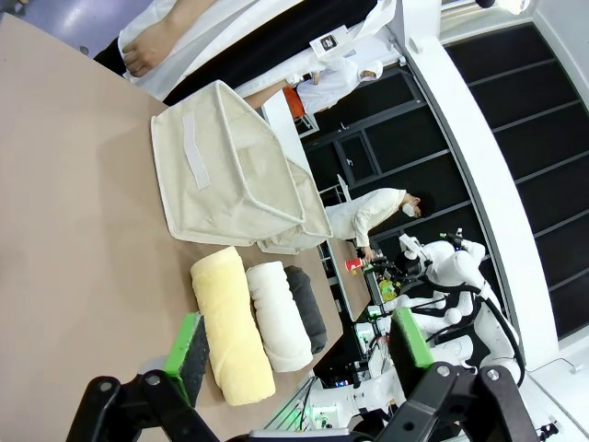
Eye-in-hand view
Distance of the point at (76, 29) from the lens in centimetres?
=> 122.7 centimetres
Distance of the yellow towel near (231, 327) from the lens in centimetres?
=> 43.1 centimetres
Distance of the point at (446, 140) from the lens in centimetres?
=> 430.2 centimetres
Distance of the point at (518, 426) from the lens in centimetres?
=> 6.9 centimetres
